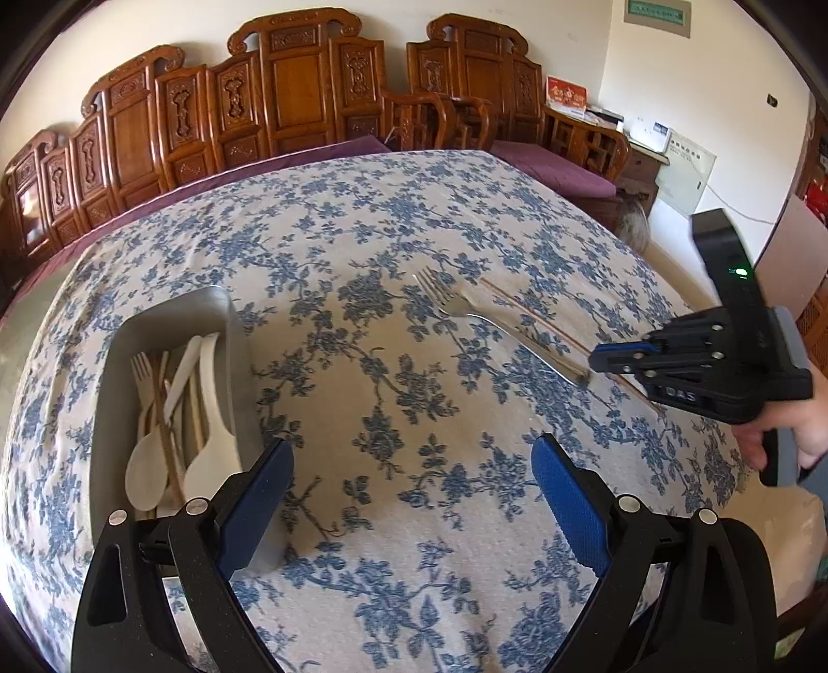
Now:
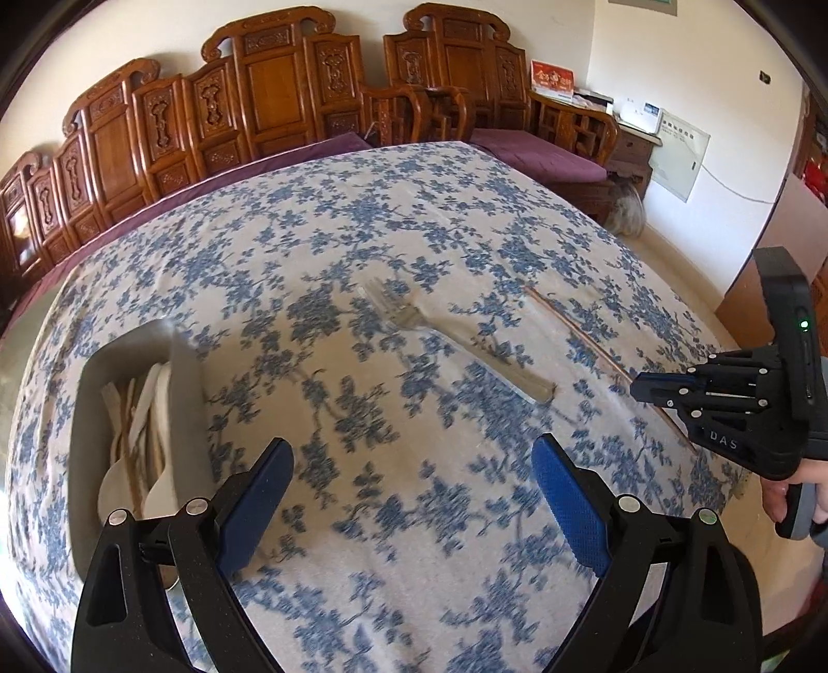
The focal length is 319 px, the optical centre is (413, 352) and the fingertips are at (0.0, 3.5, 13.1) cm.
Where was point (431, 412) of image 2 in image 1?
[487, 390]
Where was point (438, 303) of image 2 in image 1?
[483, 294]
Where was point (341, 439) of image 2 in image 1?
[403, 412]
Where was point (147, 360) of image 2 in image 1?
[187, 331]
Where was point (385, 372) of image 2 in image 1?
[441, 352]
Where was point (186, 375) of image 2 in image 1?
[237, 346]
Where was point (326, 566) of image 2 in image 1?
[392, 538]
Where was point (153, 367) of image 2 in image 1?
[193, 339]
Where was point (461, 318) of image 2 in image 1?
[505, 309]
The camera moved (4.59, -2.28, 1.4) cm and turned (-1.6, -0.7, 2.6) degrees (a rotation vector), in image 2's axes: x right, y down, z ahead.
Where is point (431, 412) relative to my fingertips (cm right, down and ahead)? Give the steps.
Match in image 1: (487, 390)
Lens distortion: small
Without the rotation = (487, 390) rotated by (1.6, 0.7, -2.6) degrees = (492, 378)
Disparity in x = 492 - 431 = 61 px
Pixels from centre = 492 - 413 = 79 px
Depth = (focal length × move right - pixels from centre × move ahead) / disparity = (319 × 4.59 - 79 × 1.4) / 61 = (1464.21 - 110.6) / 61 = 1353.61 / 61 = 22.2 cm
Right of the camera = (x - centre x) × depth / focal length = (431 - 413) × 22.2 / 319 = 1.3 cm
Down from the camera = (y - centre y) × depth / focal length = (412 - 352) × 22.2 / 319 = 4.2 cm
Offset = (right, down, depth) - fingertips = (1.3, 4.2, 22.2) - (0.0, 3.5, 13.1) = (1.3, 0.7, 9.1) cm
Between the fingers? no
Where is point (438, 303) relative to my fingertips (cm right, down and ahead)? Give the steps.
Match in image 1: (483, 294)
Lens distortion: small
Without the rotation = (483, 294) rotated by (1.6, 0.7, -2.6) degrees = (485, 281)
Disparity in x = 485 - 438 = 47 px
Pixels from centre = 485 - 413 = 72 px
Depth = (focal length × move right - pixels from centre × move ahead) / disparity = (319 × 4.59 - 72 × 1.4) / 47 = (1464.21 - 100.8) / 47 = 1363.41 / 47 = 29.0 cm
Right of the camera = (x - centre x) × depth / focal length = (438 - 413) × 29.0 / 319 = 2.3 cm
Down from the camera = (y - centre y) × depth / focal length = (303 - 352) × 29.0 / 319 = -4.5 cm
Offset = (right, down, depth) - fingertips = (2.3, -4.5, 29.0) - (0.0, 3.5, 13.1) = (2.3, -8.0, 15.9) cm
Between the fingers? no
